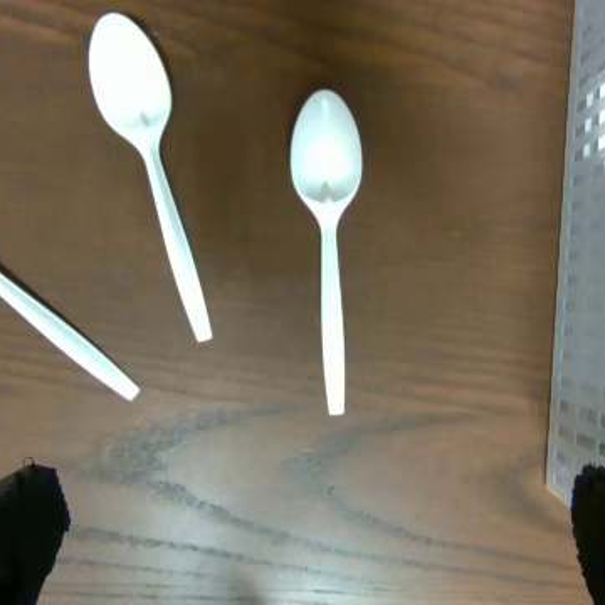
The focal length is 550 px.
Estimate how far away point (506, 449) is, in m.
0.31
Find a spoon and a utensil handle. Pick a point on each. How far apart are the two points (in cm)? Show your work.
Spoon: at (325, 153), depth: about 28.4 cm
Utensil handle: at (59, 333), depth: about 28.0 cm
Offset in the image plane: about 16.6 cm
Depth offset = 28.4 - 28.0 = 0.4 cm
Straight-line distance = sqrt(offset in the image plane^2 + depth offset^2) = sqrt(16.6^2 + 0.4^2) = 16.6 cm
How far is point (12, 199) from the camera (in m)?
0.28
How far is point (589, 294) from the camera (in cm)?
27.6
